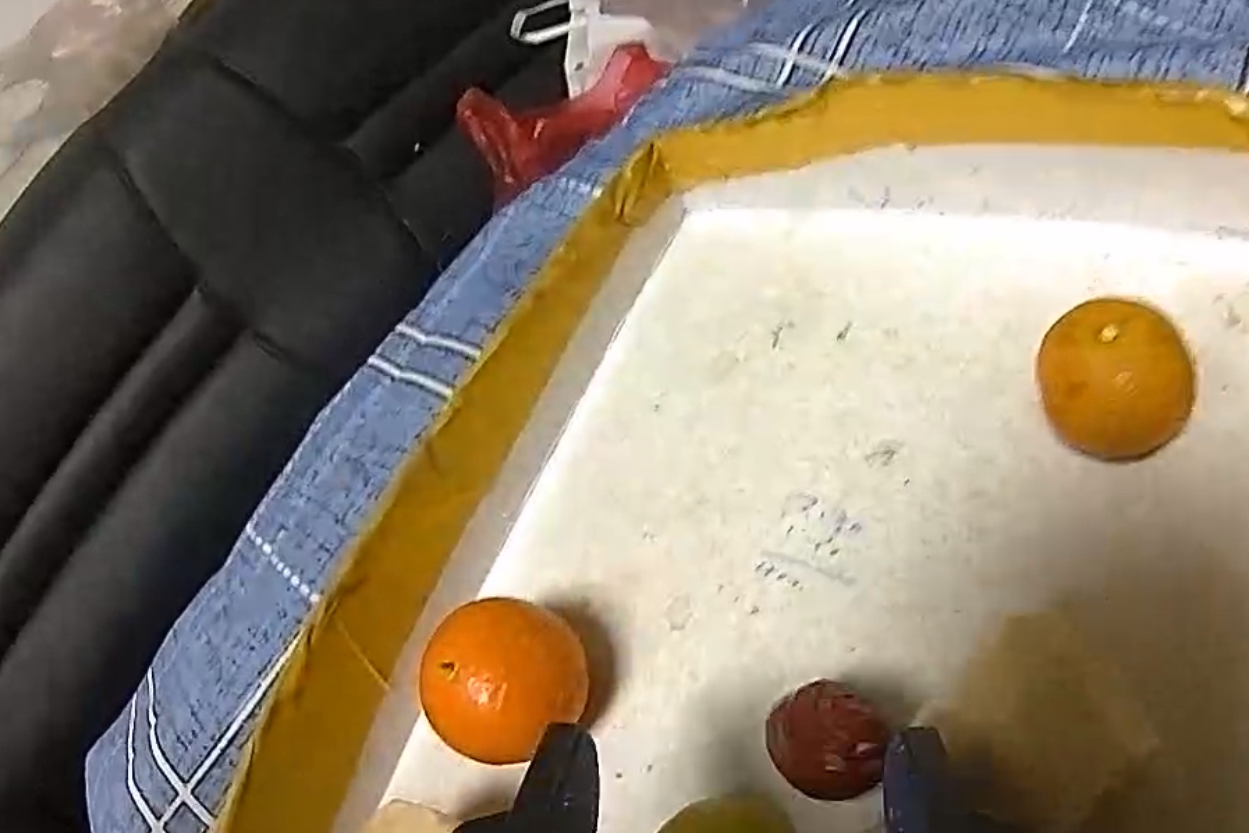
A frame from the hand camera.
Query: Someone meant to say 'the right one' of the brown fruit at (820, 734) and the orange at (504, 666), as the camera sees them, but said 'the left one' by mistake. Which did they intend, the orange at (504, 666) or the brown fruit at (820, 734)?
Result: the brown fruit
Query: To check whether a tray fits between them, you run a ruler from the brown fruit at (820, 734) toward the orange at (504, 666). Which way in the picture does it point, left or right?
Result: left
